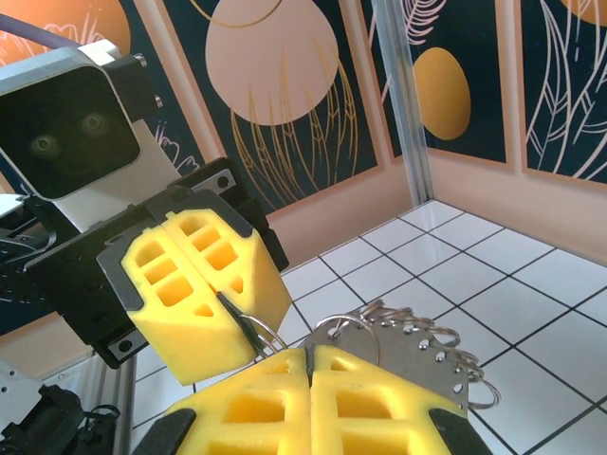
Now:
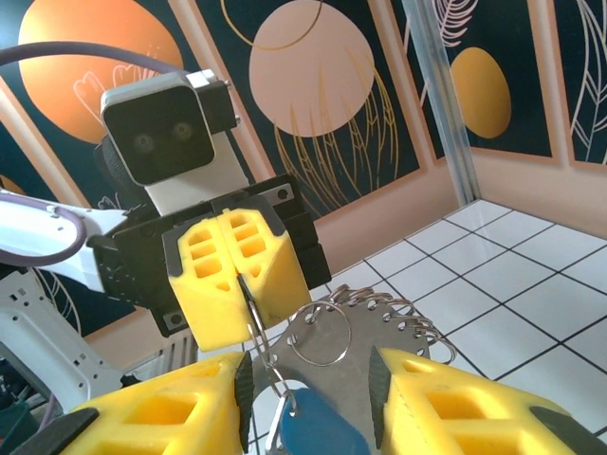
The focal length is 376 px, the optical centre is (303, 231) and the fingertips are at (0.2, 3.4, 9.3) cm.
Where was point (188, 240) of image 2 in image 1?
[135, 259]
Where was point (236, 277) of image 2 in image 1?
[216, 297]
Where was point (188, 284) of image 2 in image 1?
[156, 317]
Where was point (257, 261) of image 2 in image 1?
[234, 272]
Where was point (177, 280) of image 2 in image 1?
[140, 314]
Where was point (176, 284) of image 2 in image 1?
[140, 320]
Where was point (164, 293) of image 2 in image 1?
[105, 321]
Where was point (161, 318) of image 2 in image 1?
[106, 349]
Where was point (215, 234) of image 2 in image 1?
[168, 247]
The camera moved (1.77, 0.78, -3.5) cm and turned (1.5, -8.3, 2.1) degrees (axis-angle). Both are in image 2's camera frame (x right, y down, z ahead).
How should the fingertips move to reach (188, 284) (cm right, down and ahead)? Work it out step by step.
In image 1: (156, 317)
Lens distortion: small
Corrected for the turn = (156, 317) rotated by (-1.5, 8.3, -2.1) degrees = (218, 328)
Disparity in y = 328 - 284 = 44 px
Pixels from centre = 328 - 231 = 97 px
Depth = (focal length * move down - pixels from centre * move ahead) / disparity = (376 * 0.78 - 97 * (-3.5)) / 44 = (293.28 - (-339.5)) / 44 = 632.78 / 44 = 14.4 cm
Right of the camera = (x - centre x) * depth / focal length = (188 - 303) * 14.4 / 376 = -4.4 cm
Down from the camera = (y - centre y) * depth / focal length = (284 - 231) * 14.4 / 376 = 2.0 cm
Offset = (right, down, depth) - fingertips = (-4.4, 2.0, 14.4) - (0.2, 3.4, 9.3) = (-4.6, -1.4, 5.1) cm
If I closed now, would that point be between the fingertips? no
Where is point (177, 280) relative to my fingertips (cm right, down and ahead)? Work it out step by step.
In image 1: (140, 314)
Lens distortion: small
Corrected for the turn = (140, 314) rotated by (-1.5, 8.3, -2.1) degrees = (204, 325)
Disparity in y = 325 - 280 = 45 px
Pixels from centre = 325 - 231 = 94 px
Depth = (focal length * move down - pixels from centre * move ahead) / disparity = (376 * 0.78 - 94 * (-3.5)) / 45 = (293.28 - (-329)) / 45 = 622.28 / 45 = 13.8 cm
Right of the camera = (x - centre x) * depth / focal length = (177 - 303) * 13.8 / 376 = -4.6 cm
Down from the camera = (y - centre y) * depth / focal length = (280 - 231) * 13.8 / 376 = 1.8 cm
Offset = (right, down, depth) - fingertips = (-4.6, 1.8, 13.8) - (0.2, 3.4, 9.3) = (-4.8, -1.6, 4.5) cm
If I closed now, would that point be between the fingertips? no
